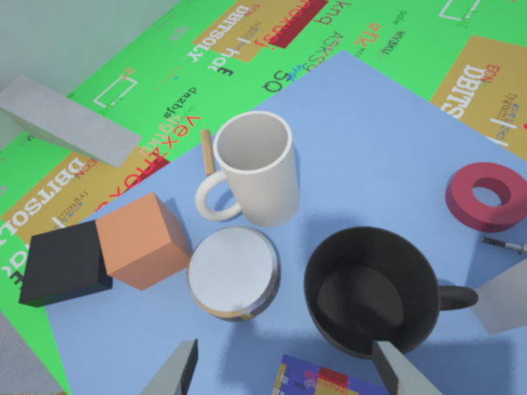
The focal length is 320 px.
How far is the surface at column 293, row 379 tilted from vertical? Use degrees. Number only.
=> 36
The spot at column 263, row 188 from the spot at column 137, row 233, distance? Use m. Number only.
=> 0.12
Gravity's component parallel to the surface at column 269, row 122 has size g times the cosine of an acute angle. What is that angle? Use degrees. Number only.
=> 0
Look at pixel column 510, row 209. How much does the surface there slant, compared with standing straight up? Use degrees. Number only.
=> 90
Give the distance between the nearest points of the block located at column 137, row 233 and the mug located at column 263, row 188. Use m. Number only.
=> 0.03
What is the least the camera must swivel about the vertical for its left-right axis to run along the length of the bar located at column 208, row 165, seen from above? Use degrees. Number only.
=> 79
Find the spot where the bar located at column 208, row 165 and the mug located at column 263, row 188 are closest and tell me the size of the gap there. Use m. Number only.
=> 0.04
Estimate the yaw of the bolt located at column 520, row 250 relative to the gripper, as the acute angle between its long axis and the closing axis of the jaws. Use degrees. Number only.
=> 21
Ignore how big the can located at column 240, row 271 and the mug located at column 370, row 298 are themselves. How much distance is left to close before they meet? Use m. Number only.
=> 0.03
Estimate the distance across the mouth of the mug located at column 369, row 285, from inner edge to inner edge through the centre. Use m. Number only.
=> 0.09
